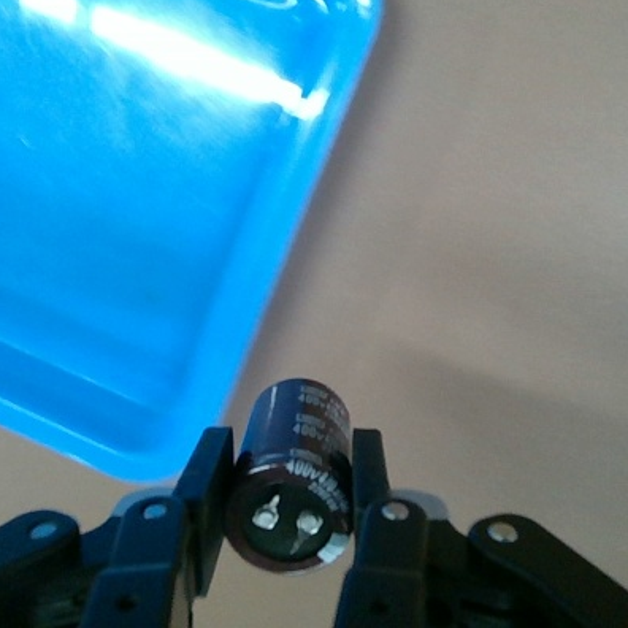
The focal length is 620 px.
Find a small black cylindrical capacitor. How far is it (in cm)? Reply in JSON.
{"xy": [289, 501], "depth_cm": 13.5}
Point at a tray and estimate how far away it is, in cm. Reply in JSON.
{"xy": [89, 72], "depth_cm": 28.7}
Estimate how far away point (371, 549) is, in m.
0.104
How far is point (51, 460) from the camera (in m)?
0.320
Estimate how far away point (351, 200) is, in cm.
28.3
